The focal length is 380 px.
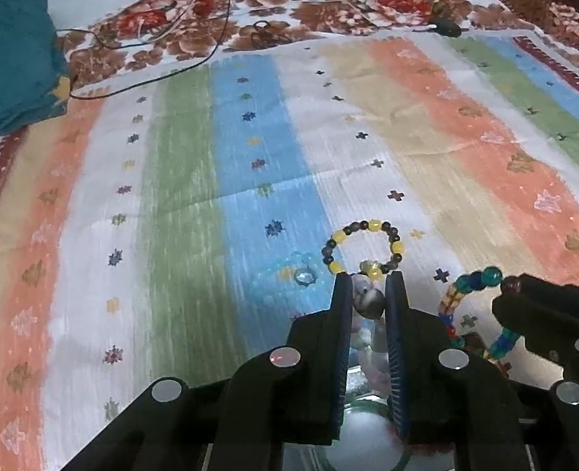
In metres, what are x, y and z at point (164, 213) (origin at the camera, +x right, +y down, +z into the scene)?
(-0.153, -0.023, 0.448)

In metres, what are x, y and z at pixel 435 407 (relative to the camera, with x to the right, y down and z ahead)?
(0.027, 0.035, 0.067)

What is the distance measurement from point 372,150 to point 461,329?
0.267m

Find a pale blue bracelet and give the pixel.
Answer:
(299, 268)

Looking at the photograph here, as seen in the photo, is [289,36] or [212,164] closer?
[212,164]

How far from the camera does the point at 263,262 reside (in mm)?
392

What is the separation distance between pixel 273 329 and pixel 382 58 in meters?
0.572

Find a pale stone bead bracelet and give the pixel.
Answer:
(369, 302)

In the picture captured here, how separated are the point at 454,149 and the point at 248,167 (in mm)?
278

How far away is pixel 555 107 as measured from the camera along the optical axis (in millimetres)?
543

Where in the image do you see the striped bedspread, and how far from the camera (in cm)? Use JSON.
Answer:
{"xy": [486, 168], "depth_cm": 44.3}

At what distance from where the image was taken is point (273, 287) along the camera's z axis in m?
0.371

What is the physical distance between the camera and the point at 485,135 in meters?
0.487

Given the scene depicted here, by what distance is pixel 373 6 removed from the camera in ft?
2.650

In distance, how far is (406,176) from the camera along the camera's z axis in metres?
0.447

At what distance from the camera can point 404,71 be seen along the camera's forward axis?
0.628 m

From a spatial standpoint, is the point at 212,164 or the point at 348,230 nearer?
the point at 348,230

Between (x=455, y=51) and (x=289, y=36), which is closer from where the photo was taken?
(x=455, y=51)

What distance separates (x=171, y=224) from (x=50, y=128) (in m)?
0.415

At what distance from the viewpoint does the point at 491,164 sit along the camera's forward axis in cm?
44.7
